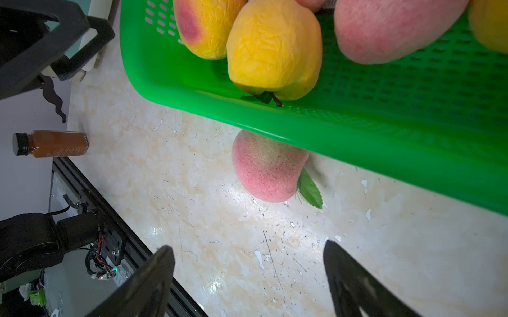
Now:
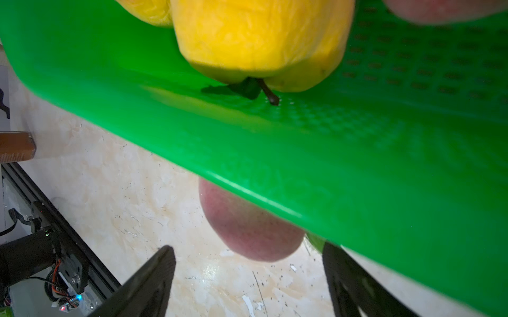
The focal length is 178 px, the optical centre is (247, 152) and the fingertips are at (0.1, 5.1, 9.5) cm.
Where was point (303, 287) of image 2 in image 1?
[299, 238]
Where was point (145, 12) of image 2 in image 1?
[202, 52]
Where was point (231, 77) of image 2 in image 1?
[256, 91]
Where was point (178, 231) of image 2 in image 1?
[206, 205]
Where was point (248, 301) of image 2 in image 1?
[259, 255]
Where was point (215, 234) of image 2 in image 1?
[235, 205]
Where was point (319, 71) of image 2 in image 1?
[303, 89]
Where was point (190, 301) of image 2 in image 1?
[213, 261]
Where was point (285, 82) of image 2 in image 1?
[285, 94]
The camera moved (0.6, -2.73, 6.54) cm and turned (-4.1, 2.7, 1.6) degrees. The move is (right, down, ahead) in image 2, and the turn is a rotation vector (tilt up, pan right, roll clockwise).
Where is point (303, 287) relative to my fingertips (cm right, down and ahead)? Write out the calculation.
Same point in image 1: (299, 238)
Lens distortion: small
Without the rotation = (299, 238) rotated by (4.1, -2.7, -1.6) degrees = (291, 221)
Disparity in y = 221 - 287 = -66 px
Pixels from centre = 221 - 152 = 69 px
Depth = (focal length * move down - pixels from centre * move ahead) / disparity = (178 * (-2.73) - 69 * 6.54) / (-66) = (-485.94 - 451.26) / (-66) = -937.2 / (-66) = 14.2 cm
Right of the camera ~ 4.5 cm
Down from the camera ~ 10.0 cm
From the fingertips = (right, down, depth) - fingertips = (4.5, 10.0, 14.2) - (0.1, 5.1, 9.5) = (4.4, 4.9, 4.7) cm
Would closing now pinch that exact spot? no
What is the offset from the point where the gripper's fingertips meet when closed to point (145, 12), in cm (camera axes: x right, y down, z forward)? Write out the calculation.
Same point in image 1: (202, 52)
Lens distortion: small
Without the rotation = (202, 52) rotated by (4.1, -2.7, -1.6) degrees = (188, 34)
Disparity in x = 188 - 145 = 43 px
Pixels from centre = 188 - 247 = -59 px
Depth = (focal length * move right - pixels from centre * move ahead) / disparity = (178 * 0.6 - (-59) * 6.54) / 43 = (106.8 - (-385.86)) / 43 = 492.66 / 43 = 11.5 cm
Right of the camera ~ -6.6 cm
Down from the camera ~ -8.5 cm
From the fingertips = (right, down, depth) - fingertips = (-6.6, -8.5, 11.5) - (0.1, 5.1, 9.5) = (-6.7, -13.6, 2.0) cm
Would closing now pinch that exact spot? no
